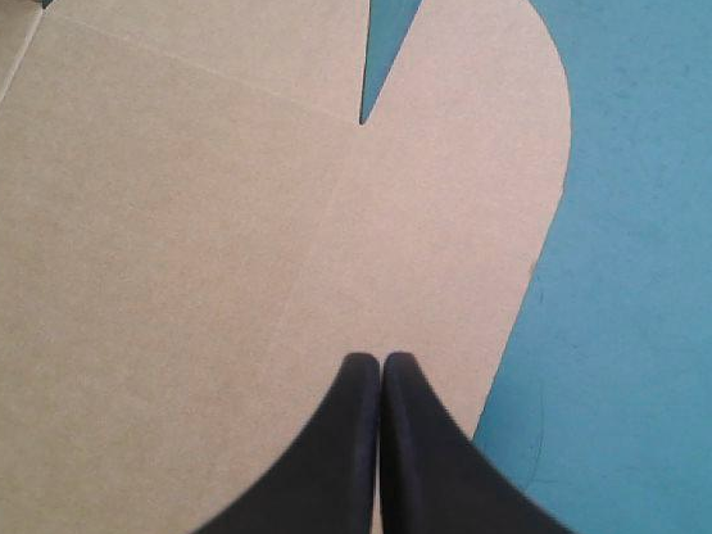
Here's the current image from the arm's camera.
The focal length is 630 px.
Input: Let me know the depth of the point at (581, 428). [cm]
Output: Around 27.6 cm.
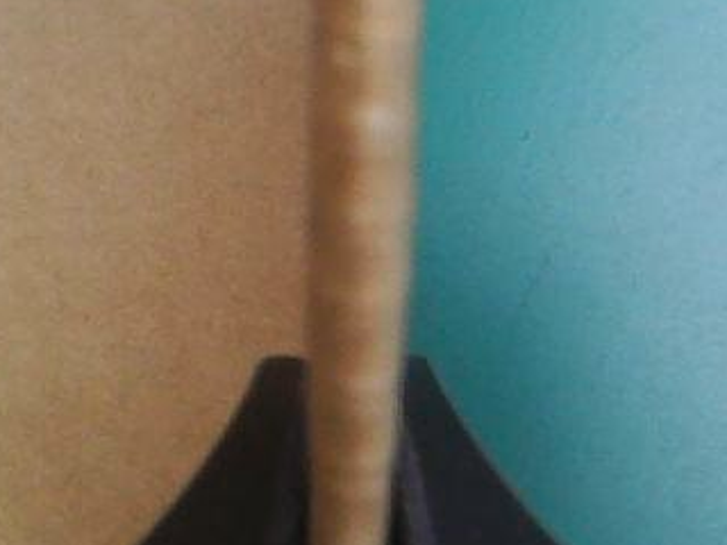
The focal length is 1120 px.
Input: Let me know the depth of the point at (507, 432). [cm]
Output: Around 32.4 cm.
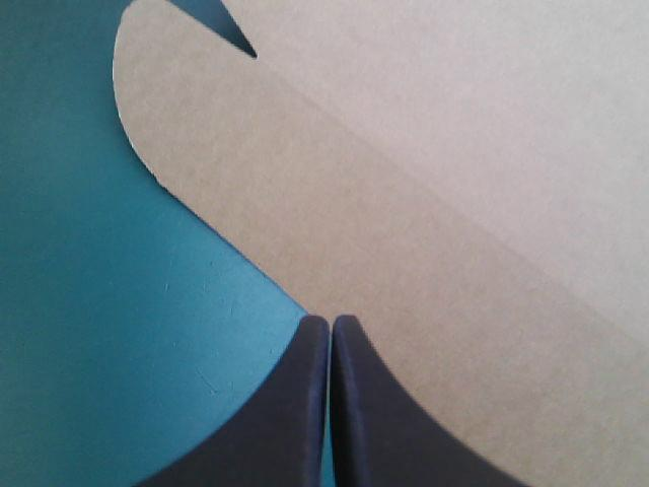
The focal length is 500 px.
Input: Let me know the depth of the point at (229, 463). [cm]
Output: Around 6.3 cm.
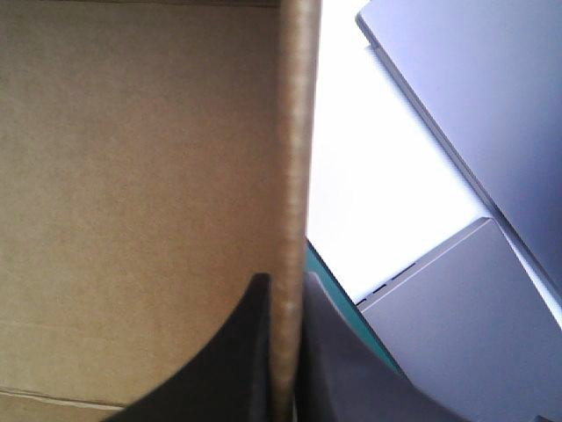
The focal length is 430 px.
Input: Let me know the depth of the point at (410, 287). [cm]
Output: Around 38.7 cm.
